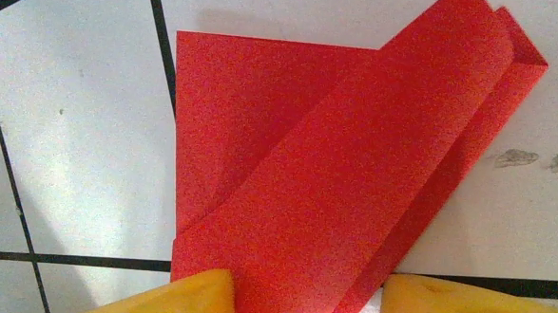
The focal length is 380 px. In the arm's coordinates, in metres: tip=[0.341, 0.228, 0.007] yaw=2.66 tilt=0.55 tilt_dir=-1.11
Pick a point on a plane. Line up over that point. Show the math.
Plane: at (362, 174)
Going straight down, the gripper lands at: (312, 287)
Error right in the picture ≈ 0.015 m
Error up in the picture ≈ 0.032 m
Picture right, in the arm's axes = (cos(yaw), sin(yaw)) = (cos(2.66), sin(2.66)) = (-0.886, 0.463)
Picture up, in the arm's axes = (-sin(yaw), cos(yaw)) = (-0.463, -0.886)
Move = error right * picture right + error up * picture up = 0.015 * (-0.886, 0.463) + 0.032 * (-0.463, -0.886) = (-0.028, -0.021) m
Target = tip + move = (0.341, 0.228) + (-0.028, -0.021) = (0.313, 0.207) m
Distance to move = sqrt((-0.028)^2 + (-0.021)^2) = 0.035 m
Lined up before the move (within 0.02 m)? 0.035 >= 0.02, so no
